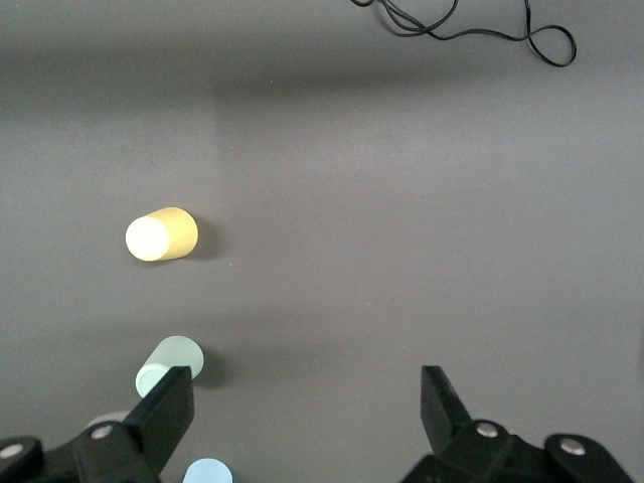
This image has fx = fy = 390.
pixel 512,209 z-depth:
57.6 centimeters
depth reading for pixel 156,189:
56.7 centimeters
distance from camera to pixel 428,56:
55.0 centimeters
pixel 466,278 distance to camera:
58.8 centimeters
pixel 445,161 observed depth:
56.7 centimeters
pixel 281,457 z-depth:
61.9 centimeters
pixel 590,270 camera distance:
58.9 centimeters
